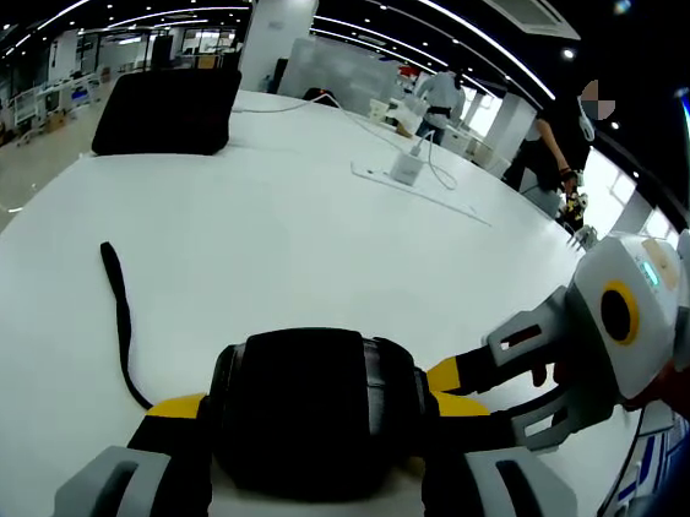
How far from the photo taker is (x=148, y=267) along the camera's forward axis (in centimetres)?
16.2

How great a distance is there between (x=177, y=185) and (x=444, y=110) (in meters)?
3.069

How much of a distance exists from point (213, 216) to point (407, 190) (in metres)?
0.314

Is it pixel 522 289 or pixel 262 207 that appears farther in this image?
pixel 522 289

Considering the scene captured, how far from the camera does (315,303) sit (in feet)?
0.640

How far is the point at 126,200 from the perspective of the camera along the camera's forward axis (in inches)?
7.98

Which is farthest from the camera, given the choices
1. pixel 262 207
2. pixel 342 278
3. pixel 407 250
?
pixel 407 250

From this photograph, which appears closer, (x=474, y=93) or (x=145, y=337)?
(x=145, y=337)

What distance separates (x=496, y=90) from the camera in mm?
4462

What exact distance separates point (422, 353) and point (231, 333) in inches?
5.76

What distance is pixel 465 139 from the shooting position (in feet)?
10.730

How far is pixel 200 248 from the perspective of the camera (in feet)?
0.640

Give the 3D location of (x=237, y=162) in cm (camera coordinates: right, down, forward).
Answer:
(-14.7, -13.7, 32.1)

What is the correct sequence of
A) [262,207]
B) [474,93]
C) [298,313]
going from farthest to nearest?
1. [474,93]
2. [262,207]
3. [298,313]

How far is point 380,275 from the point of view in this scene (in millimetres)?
244

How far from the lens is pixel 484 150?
4940 millimetres

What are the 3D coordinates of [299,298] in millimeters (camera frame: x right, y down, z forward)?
(-34, 30, 193)

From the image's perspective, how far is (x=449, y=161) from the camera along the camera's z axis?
80.4cm

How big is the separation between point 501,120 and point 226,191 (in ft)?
21.420

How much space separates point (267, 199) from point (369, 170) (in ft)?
0.721

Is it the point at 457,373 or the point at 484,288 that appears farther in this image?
the point at 484,288

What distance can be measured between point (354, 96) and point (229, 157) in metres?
0.827

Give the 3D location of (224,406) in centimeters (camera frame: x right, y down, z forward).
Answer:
(-3.8, 4.8, 6.7)
